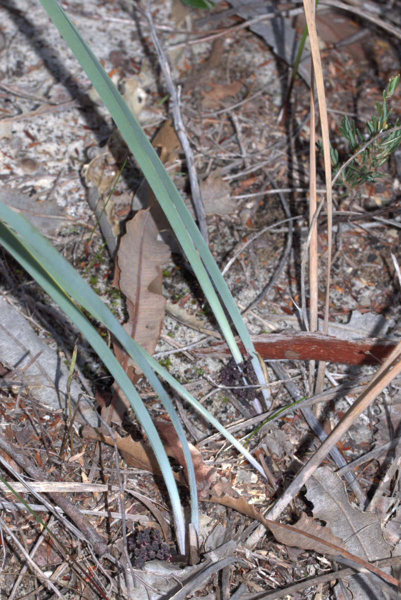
[INFO] estimated width of the brown dried leaf fragment near (141,285): 1 in.
[INFO] Euclidean distance the thin twig near (180,129) to the brown dried leaf fragment near (141,285): 4 in.
